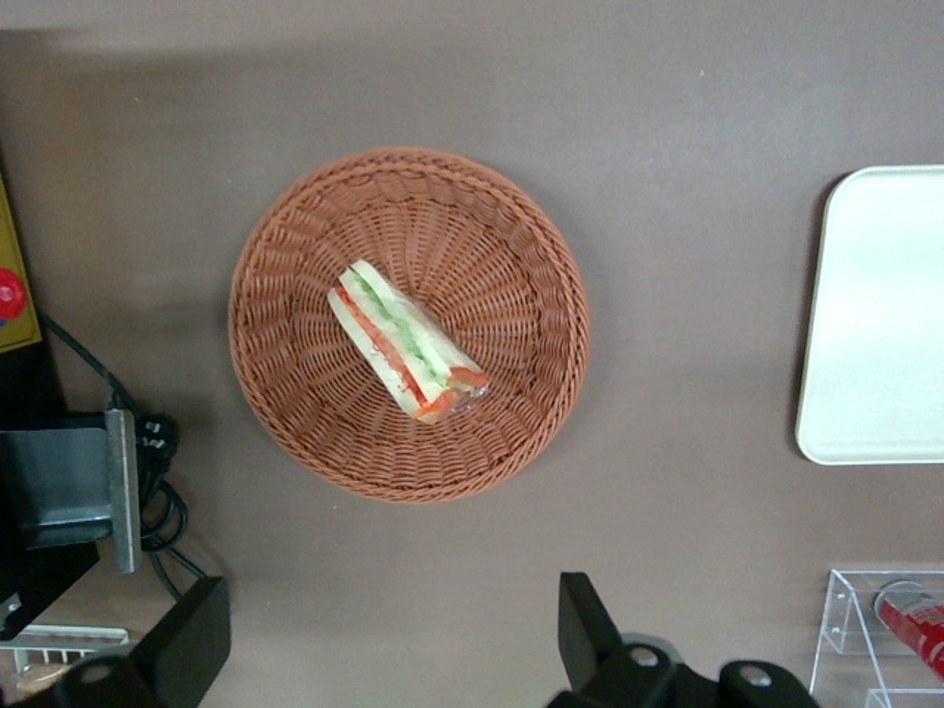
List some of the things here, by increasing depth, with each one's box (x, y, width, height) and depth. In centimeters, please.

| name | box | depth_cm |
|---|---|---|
| wrapped sandwich | [327, 260, 161, 163] | 41.4 |
| red emergency stop button | [0, 268, 27, 52] | 48.5 |
| brown wicker basket | [230, 148, 359, 355] | 48.9 |
| white tray | [796, 165, 148, 300] | 52.3 |
| clear acrylic box | [810, 571, 134, 137] | 59.9 |

